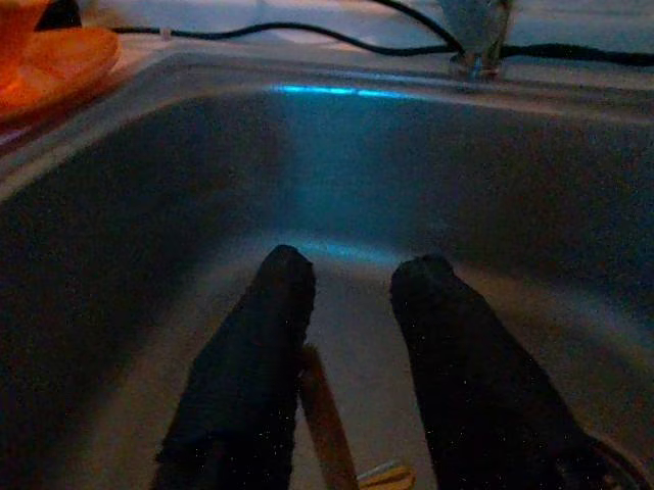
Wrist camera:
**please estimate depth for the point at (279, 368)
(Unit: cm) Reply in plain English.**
Approximately 6.3 centimetres.

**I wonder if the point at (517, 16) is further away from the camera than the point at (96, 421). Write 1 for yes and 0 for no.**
1

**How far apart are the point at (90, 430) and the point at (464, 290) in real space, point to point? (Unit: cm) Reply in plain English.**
Approximately 27.8 centimetres.

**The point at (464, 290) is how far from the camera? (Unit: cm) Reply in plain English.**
The camera is 8.3 centimetres from the point at (464, 290).

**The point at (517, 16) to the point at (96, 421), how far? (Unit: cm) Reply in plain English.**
Approximately 43.6 centimetres.

